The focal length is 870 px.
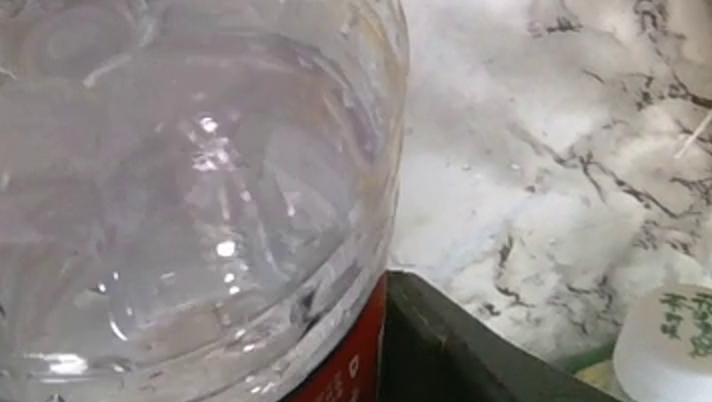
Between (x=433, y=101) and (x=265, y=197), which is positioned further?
(x=433, y=101)

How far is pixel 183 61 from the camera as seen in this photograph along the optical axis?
92 millimetres

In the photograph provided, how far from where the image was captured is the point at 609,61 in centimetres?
20.1

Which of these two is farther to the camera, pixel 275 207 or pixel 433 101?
pixel 433 101

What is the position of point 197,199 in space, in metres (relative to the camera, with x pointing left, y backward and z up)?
(0.017, -0.088, 0.000)

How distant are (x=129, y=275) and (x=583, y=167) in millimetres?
155

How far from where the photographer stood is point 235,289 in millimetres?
90

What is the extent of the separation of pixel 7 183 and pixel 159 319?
0.83 inches

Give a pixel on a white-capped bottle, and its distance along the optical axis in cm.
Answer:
(689, 355), 21.1 cm

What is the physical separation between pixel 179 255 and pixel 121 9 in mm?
28

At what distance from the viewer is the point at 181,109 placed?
9.0 cm

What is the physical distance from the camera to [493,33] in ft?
0.60

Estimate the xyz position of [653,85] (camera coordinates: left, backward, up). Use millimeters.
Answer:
(-67, -210, 27)

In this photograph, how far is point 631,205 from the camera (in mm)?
235

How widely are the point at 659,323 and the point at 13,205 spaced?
17.2 cm

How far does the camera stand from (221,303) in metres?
0.09

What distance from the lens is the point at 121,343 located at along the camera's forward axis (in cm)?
8.8

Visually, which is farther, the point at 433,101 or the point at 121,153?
the point at 433,101
